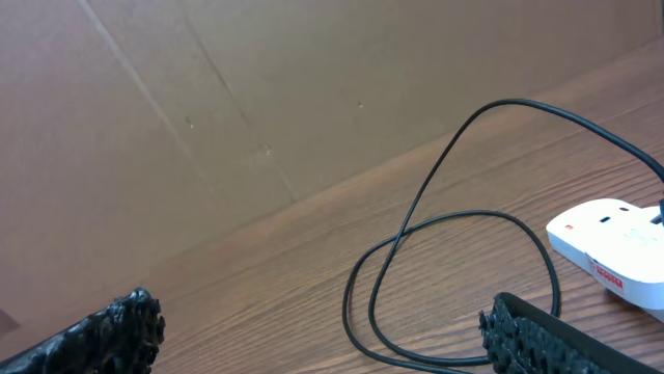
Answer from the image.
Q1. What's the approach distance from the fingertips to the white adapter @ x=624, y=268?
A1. Approximately 9.5 centimetres.

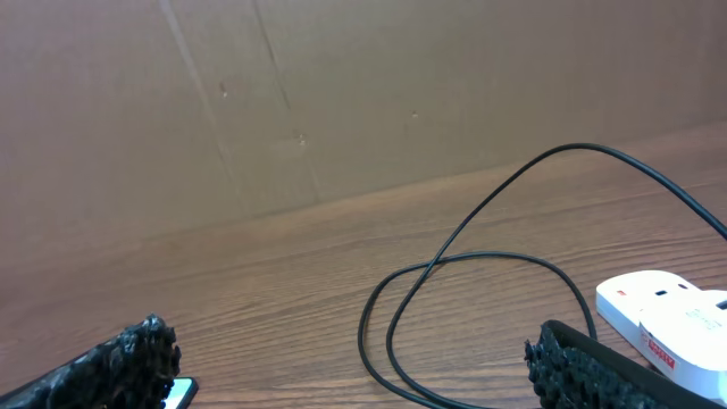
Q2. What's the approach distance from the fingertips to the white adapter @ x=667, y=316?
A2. Approximately 10.8 centimetres.

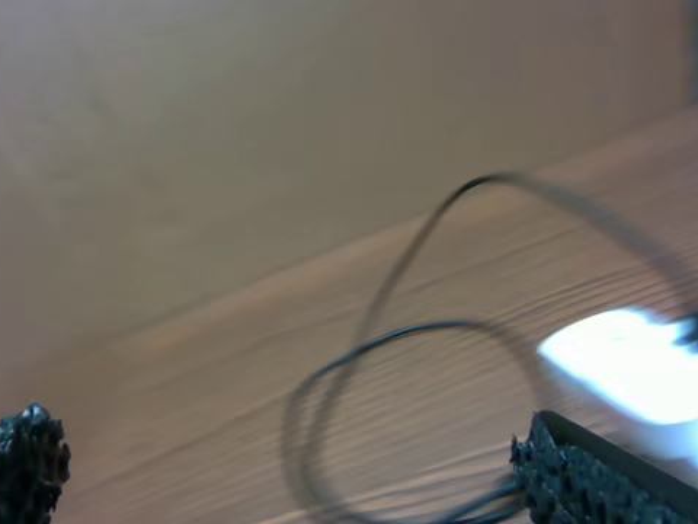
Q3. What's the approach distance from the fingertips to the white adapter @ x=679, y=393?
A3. Approximately 9.9 centimetres.

